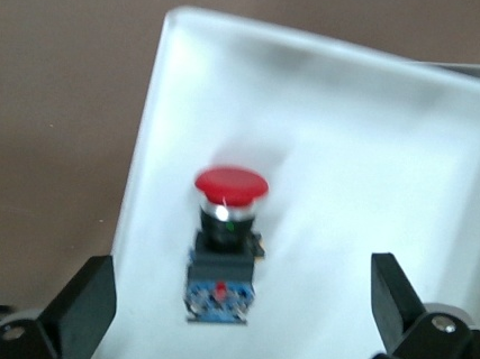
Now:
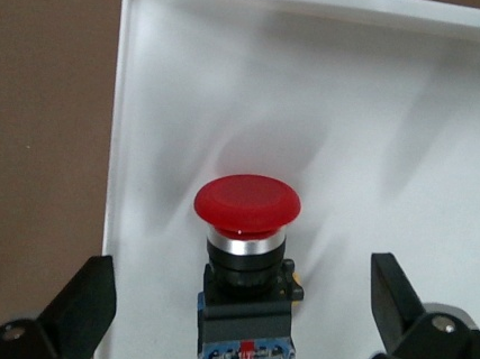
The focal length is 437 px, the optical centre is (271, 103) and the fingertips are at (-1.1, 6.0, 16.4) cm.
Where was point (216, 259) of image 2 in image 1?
[205, 222]
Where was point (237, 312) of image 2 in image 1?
[216, 260]
